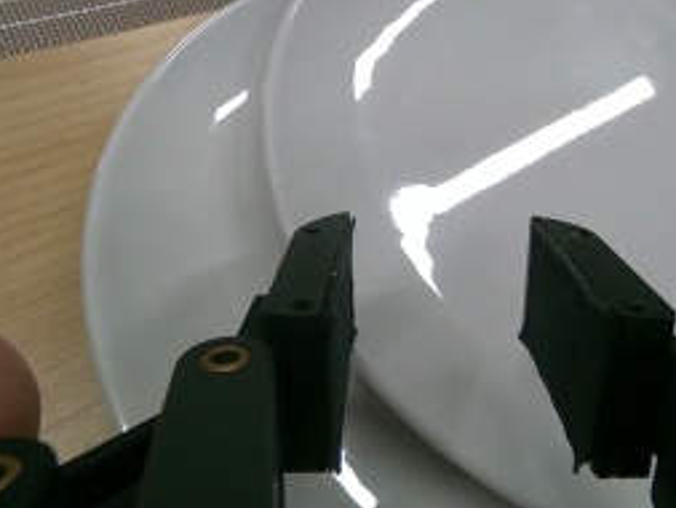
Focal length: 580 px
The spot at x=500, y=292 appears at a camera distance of 12.3 centimeters.
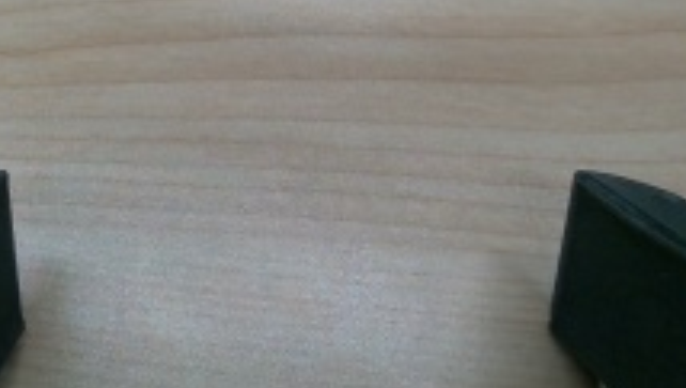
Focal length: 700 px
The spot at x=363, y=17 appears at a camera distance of 13.1 centimeters.
